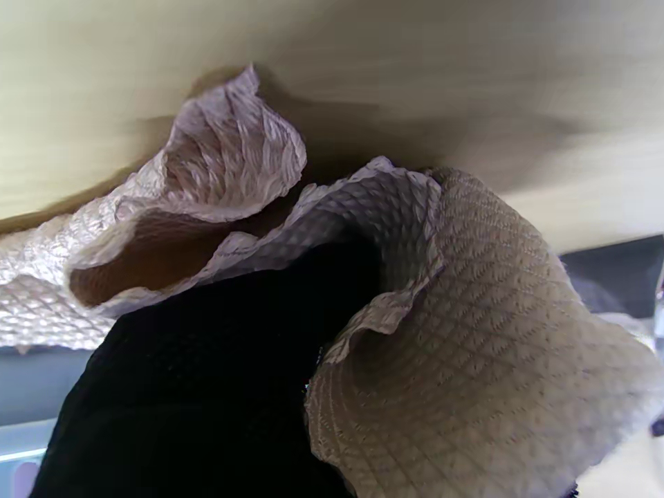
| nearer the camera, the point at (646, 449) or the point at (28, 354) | The point at (28, 354). |
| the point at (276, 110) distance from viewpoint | 59 millimeters. |
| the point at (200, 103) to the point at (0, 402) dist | 163 millimeters. |
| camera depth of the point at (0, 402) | 137 millimeters. |
